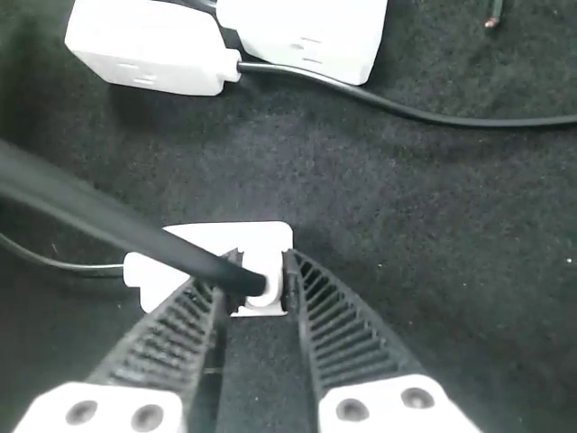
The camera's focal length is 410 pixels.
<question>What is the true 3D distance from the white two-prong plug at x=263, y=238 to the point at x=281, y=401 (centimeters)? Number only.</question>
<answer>5.4</answer>
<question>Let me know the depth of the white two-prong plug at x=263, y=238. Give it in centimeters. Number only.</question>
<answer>13.6</answer>
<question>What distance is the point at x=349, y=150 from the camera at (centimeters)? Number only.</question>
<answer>14.4</answer>
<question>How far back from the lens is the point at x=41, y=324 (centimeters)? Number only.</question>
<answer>14.9</answer>
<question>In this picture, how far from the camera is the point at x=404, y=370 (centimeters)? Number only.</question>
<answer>8.2</answer>
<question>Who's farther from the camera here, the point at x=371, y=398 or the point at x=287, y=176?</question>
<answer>point at x=287, y=176</answer>
